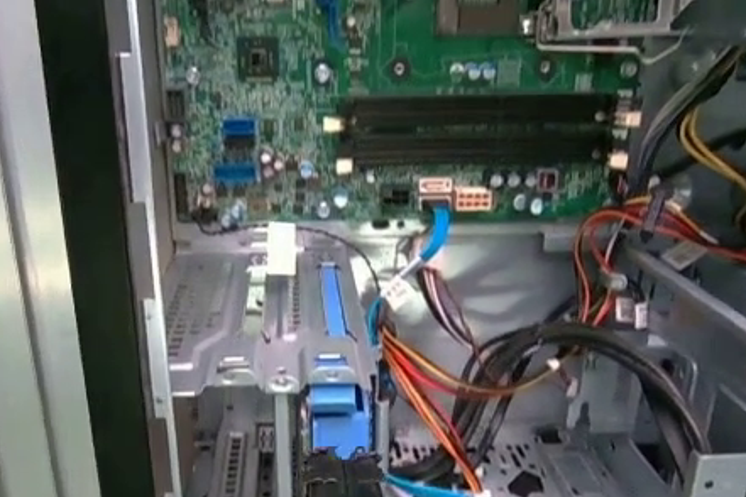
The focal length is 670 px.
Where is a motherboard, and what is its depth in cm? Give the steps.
Location: (408, 10)
Edge pixels: (163, 25), (670, 25)
Size in pixels = 670 − 163 = 507 px
True size ≈ 24.4 cm
Depth = focal length × true size / size in pixels = 670 × 24.4 / 507 = 32.2 cm
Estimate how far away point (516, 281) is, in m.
0.39
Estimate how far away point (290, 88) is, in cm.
34.4
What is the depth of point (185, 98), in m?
0.34
